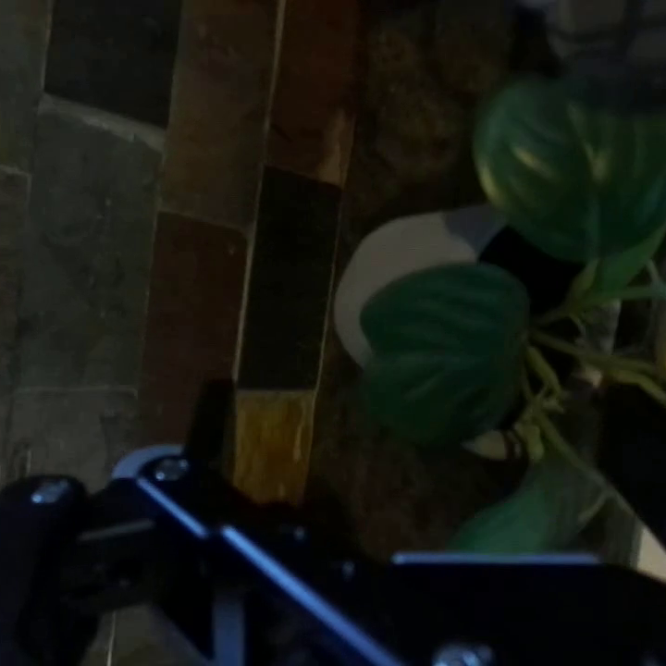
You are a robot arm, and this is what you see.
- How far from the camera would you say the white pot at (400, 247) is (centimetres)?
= 21.6
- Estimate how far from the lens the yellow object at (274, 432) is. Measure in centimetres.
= 31.0
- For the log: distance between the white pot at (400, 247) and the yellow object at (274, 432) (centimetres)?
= 12.6
